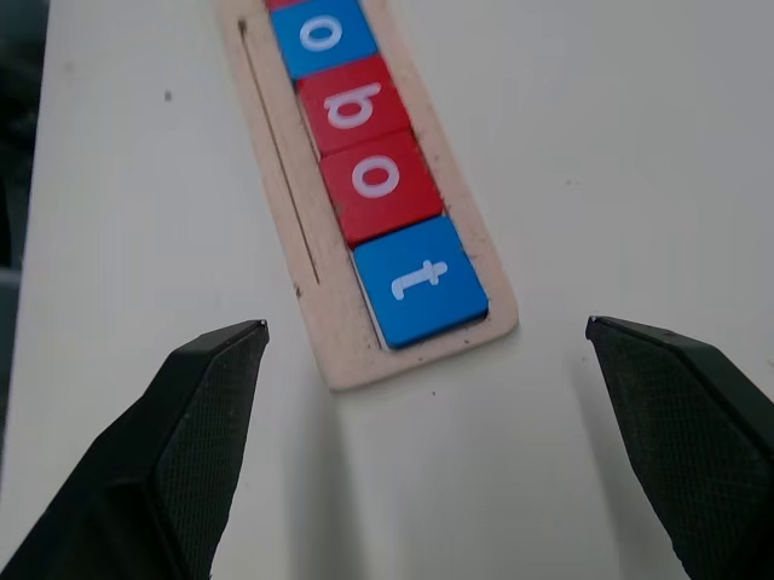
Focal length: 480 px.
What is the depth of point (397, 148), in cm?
15.0
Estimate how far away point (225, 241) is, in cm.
15.2
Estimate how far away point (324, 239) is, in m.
0.15
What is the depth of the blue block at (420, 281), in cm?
14.4
